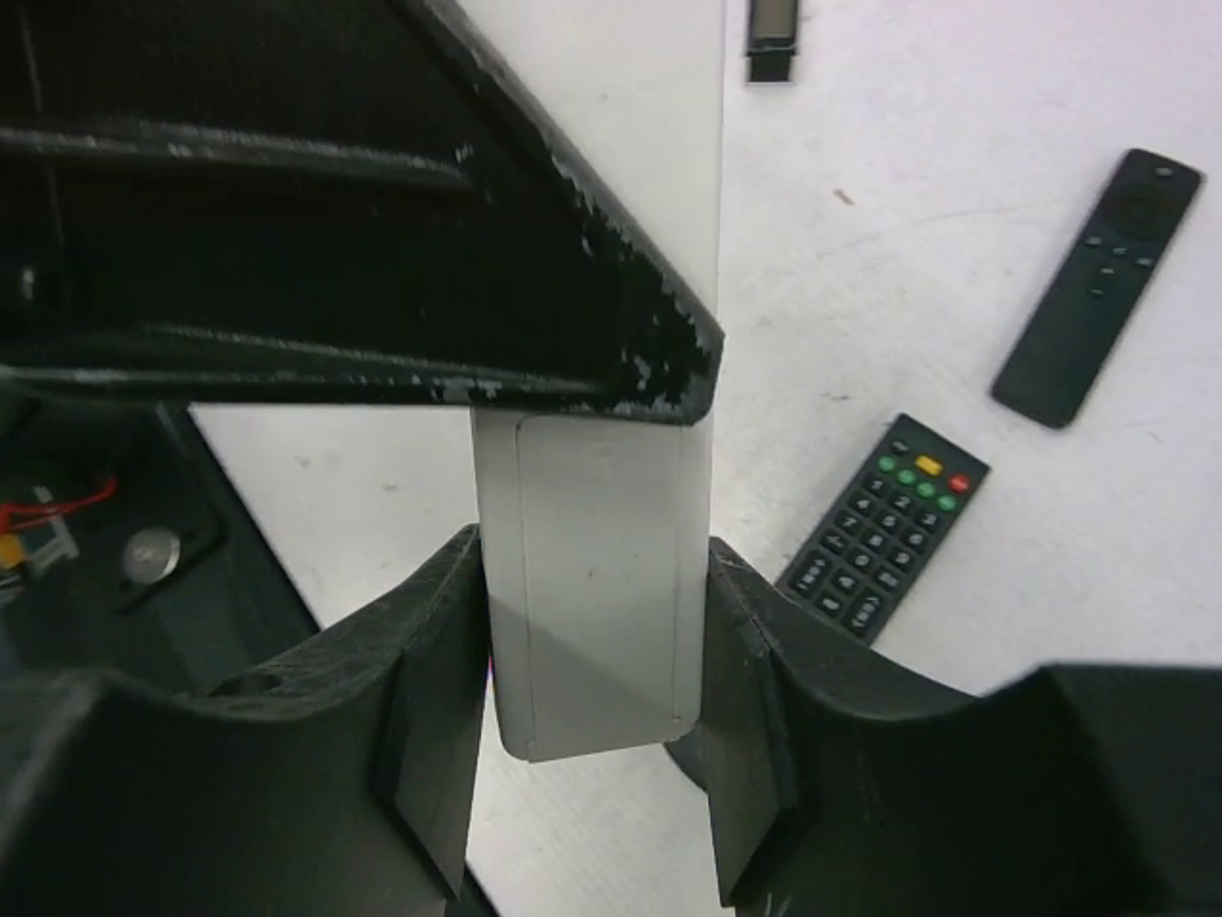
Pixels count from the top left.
In this image, the depth of the black remote @ (1054, 363) is roughly 34.1 centimetres.
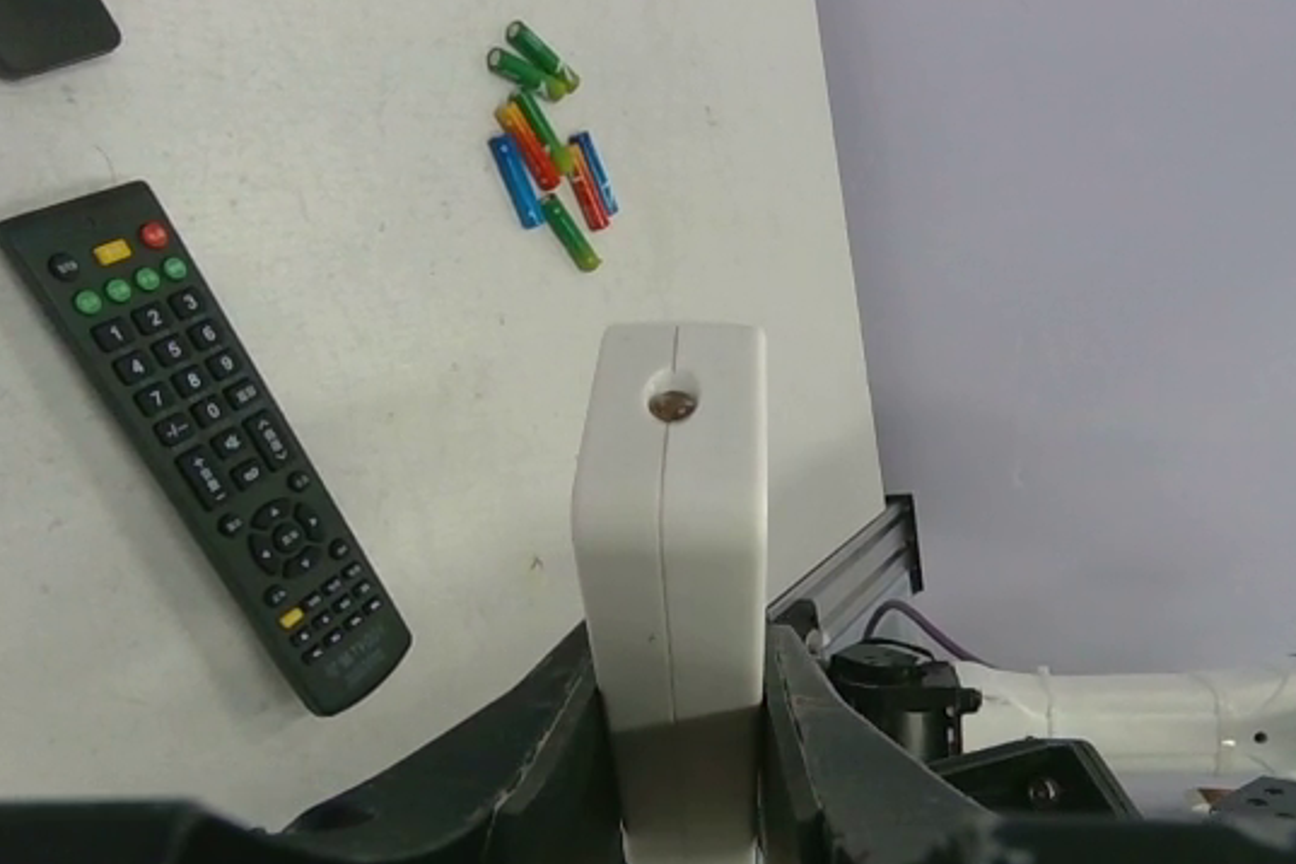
In this image, the depth of the black remote is roughly 28.1 centimetres.
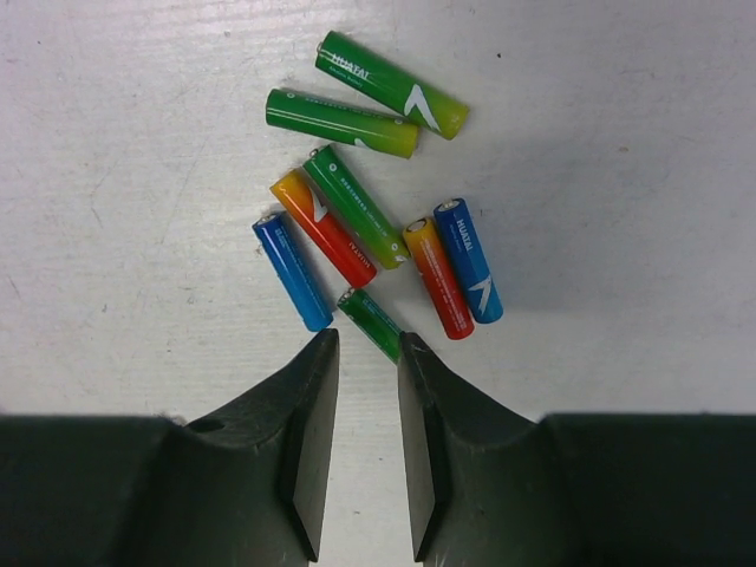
In this image, the depth of the green cylindrical battery @ (345, 59) is roughly 12.3 centimetres.
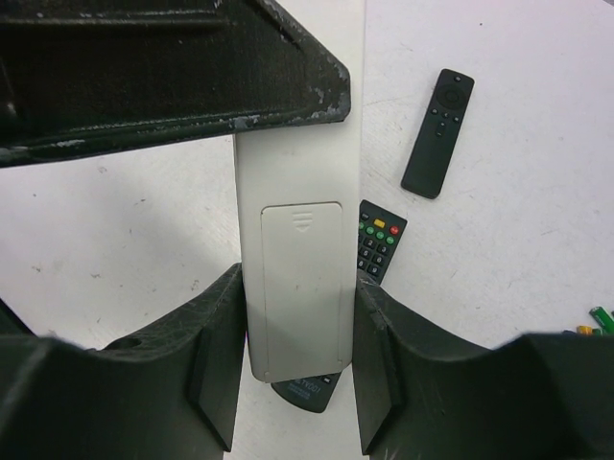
In this image, the depth of the green cylindrical battery @ (600, 315) is roughly 33.7 centimetres.
